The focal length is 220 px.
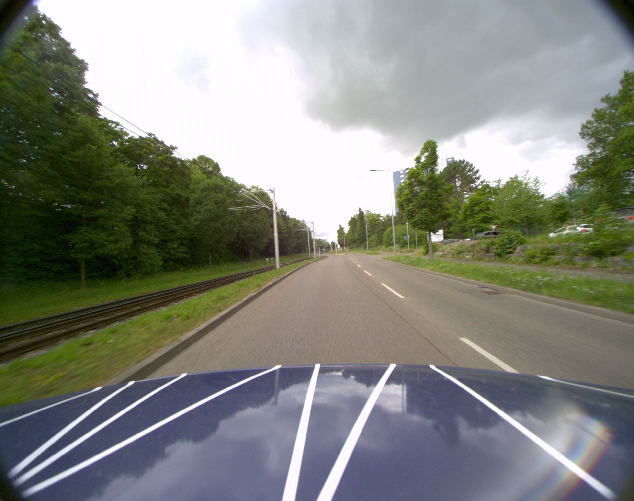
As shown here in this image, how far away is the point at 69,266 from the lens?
46.9ft

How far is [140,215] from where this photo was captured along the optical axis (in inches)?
778

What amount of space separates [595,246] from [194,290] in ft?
60.6

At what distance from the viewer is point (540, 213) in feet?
97.5

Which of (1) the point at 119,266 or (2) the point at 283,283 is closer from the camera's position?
(2) the point at 283,283

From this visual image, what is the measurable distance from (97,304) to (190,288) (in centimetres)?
371

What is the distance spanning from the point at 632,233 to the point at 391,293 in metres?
9.68

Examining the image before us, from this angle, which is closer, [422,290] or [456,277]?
[422,290]

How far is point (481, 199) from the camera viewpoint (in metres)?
38.6

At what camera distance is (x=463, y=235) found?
1795 inches

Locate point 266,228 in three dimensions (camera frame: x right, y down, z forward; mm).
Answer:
(-8014, -3778, 34367)

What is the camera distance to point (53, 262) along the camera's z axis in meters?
13.6

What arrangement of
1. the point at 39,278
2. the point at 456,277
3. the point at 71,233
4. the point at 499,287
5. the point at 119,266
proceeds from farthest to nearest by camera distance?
1. the point at 119,266
2. the point at 71,233
3. the point at 39,278
4. the point at 456,277
5. the point at 499,287

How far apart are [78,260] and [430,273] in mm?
22544

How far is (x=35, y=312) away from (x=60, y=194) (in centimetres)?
675

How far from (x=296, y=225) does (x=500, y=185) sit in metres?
46.7

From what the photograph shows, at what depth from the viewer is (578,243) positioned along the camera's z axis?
9260mm

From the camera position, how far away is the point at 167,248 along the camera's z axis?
22.4 meters

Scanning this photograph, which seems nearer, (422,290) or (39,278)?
(422,290)

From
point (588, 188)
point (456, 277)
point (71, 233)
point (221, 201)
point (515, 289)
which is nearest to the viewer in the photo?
point (515, 289)

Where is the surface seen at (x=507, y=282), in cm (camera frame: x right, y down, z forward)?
(667, 104, 783)

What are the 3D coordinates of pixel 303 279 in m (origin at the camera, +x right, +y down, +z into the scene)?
(-0.83, 1.51, 12.74)

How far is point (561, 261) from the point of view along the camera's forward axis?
33.3ft
